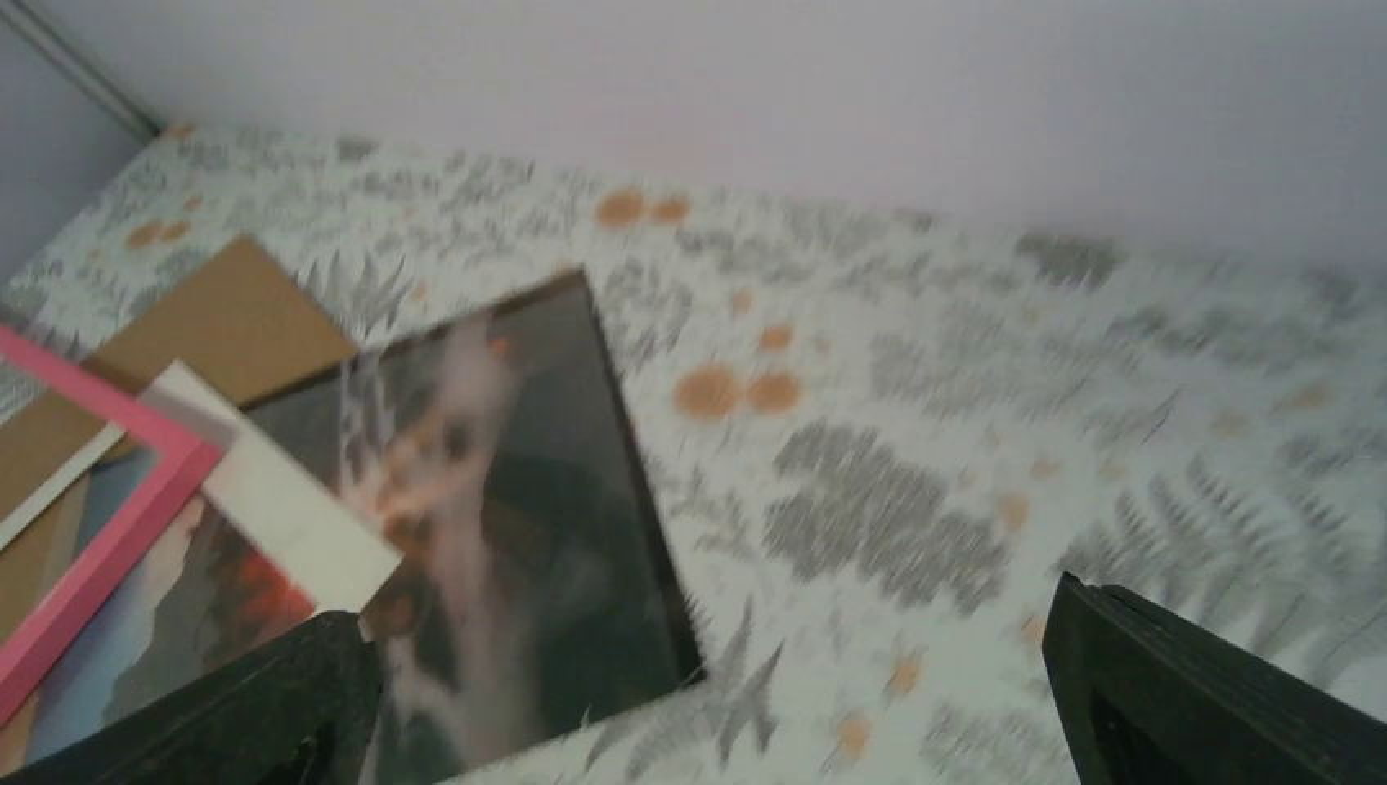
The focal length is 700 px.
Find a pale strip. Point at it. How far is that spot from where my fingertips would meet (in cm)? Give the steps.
Where the fingertips would meet: pixel (710, 648), depth ≈ 9.5 cm
Pale strip: pixel (314, 540), depth ≈ 43.3 cm
Ahead = object depth - fingertip depth = 43.3 - 9.5 = 33.8 cm
Right of the fingertips ≈ -23.9 cm
Down from the fingertips ≈ 5.4 cm
Straight-line distance = √(ahead² + right² + down²) = √(33.8² + (-23.9)² + 5.4²) = 41.7 cm
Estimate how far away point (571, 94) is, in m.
0.489
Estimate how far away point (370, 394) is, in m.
0.482
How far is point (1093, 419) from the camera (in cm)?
35.5
